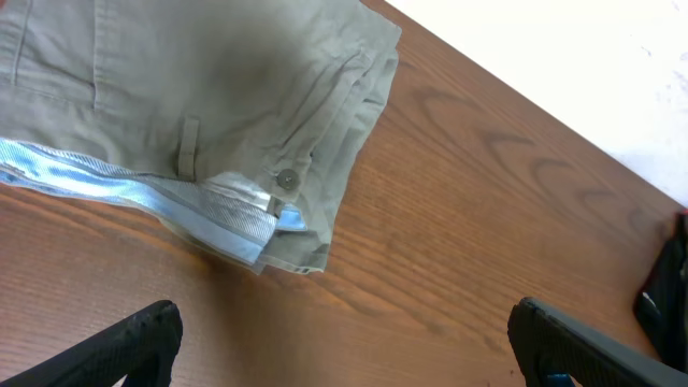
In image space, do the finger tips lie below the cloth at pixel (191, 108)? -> Yes.
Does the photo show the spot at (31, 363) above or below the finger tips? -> The spot at (31, 363) appears below the finger tips in the photo.
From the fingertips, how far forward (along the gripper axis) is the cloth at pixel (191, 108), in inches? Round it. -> I'd say 8 in.
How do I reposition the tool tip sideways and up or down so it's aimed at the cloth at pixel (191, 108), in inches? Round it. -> The offset is 5 in left and 1 in up.
